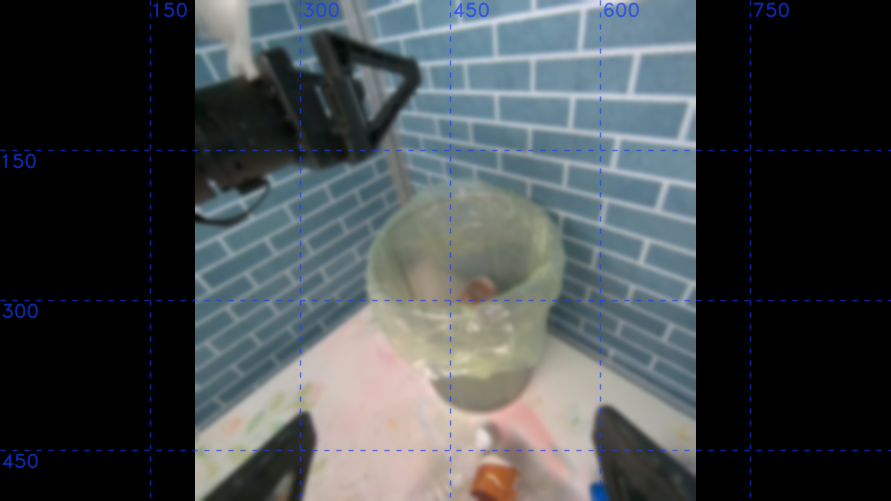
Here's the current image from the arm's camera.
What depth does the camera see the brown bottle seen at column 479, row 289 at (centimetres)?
53.4 cm
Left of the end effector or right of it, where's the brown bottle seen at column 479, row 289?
right
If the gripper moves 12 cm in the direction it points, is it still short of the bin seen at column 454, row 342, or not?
yes
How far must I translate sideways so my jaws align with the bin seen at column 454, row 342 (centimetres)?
right: 0.7 cm
